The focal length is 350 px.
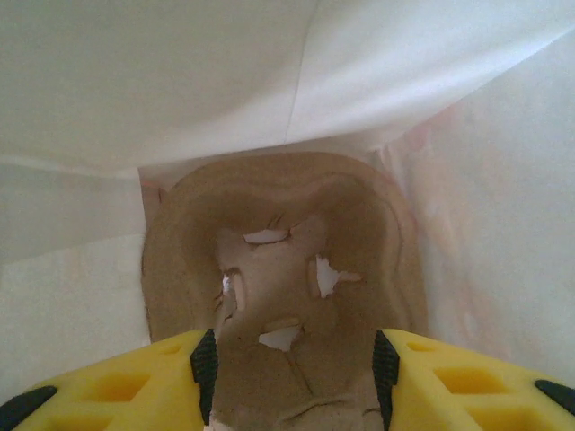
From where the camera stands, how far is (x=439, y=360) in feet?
0.235

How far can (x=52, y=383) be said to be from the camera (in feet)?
0.213

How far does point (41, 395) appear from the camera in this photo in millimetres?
61

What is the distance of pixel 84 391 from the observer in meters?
0.062

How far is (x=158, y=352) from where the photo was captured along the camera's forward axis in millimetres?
77

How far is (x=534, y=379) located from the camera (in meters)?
0.064

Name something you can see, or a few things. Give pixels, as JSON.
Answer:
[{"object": "brown pulp cup carrier", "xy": [287, 233]}, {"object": "white bag wall", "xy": [180, 90]}]

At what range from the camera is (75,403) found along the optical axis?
0.059 m

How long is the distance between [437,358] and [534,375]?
0.017 m

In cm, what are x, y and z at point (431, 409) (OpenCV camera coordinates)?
(2.4, 3.2, 5.8)

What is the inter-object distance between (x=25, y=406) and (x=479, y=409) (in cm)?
7.5

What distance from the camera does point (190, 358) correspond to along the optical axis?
75 millimetres

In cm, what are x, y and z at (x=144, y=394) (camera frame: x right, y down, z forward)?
(-2.5, 3.1, 6.1)
